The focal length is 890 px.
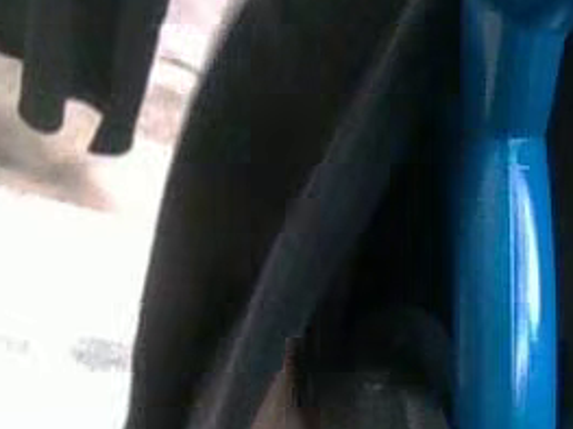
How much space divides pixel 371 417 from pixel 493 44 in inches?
1.24

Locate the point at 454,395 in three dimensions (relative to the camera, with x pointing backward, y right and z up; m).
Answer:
(-0.072, 0.014, -0.015)

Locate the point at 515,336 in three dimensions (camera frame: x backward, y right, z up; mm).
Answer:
(-68, 18, -10)

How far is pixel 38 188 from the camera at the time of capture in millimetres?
1071

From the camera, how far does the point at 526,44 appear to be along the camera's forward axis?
66 millimetres

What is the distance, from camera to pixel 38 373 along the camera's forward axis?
91.7 centimetres

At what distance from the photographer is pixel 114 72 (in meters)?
0.930

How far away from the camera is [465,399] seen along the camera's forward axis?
0.229 ft

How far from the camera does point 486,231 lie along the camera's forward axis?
0.070 metres

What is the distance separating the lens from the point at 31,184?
42.26 inches

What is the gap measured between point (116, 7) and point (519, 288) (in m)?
0.831

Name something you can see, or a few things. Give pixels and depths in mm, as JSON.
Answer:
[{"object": "blue bar", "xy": [510, 247], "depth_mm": 69}]

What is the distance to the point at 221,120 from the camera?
0.344 feet
